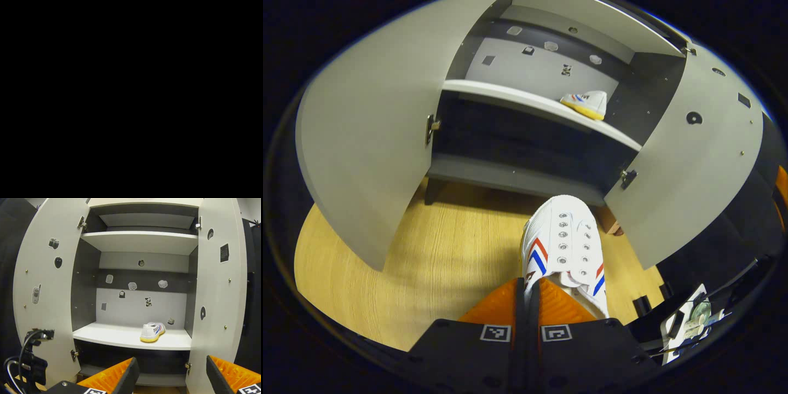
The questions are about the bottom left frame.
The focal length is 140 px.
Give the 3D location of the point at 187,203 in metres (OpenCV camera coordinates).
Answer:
(0.198, -0.436, 0.420)

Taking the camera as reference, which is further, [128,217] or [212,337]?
[128,217]

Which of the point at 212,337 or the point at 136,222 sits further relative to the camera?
the point at 136,222

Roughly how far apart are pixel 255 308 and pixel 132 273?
970 mm

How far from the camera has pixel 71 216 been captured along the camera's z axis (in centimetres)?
40.9

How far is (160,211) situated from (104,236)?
0.281m

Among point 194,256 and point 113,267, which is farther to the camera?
point 113,267

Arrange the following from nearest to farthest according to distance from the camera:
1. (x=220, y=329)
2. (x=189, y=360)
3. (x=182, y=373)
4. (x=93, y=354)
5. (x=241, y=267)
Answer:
(x=241, y=267)
(x=220, y=329)
(x=189, y=360)
(x=182, y=373)
(x=93, y=354)

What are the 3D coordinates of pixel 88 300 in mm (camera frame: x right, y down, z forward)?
(-229, 29, 726)

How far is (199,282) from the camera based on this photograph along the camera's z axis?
402 millimetres

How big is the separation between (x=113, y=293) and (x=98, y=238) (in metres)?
0.364

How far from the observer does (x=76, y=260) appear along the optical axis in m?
0.560

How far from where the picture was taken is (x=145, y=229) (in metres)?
0.740

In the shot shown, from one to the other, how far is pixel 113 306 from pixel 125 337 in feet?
0.944

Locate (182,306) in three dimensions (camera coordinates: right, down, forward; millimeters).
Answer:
(291, 70, 754)

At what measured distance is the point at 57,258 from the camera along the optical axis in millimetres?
416

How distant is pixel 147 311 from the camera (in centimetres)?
79.0

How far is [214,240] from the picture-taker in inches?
11.14

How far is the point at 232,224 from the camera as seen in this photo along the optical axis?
0.180 meters

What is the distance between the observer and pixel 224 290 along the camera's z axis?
0.229m

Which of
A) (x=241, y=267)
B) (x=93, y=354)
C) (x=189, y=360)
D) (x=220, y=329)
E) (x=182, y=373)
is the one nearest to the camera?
(x=241, y=267)

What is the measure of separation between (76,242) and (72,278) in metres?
0.164

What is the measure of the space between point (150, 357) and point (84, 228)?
83.5 centimetres
